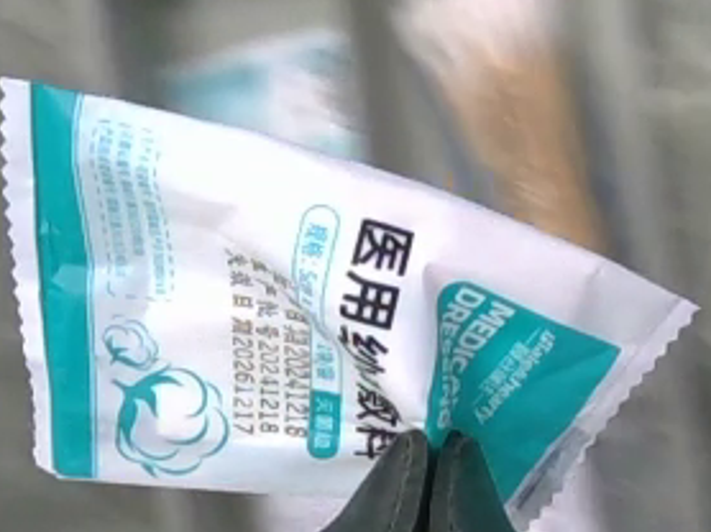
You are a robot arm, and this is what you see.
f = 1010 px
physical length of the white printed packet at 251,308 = 9 cm.
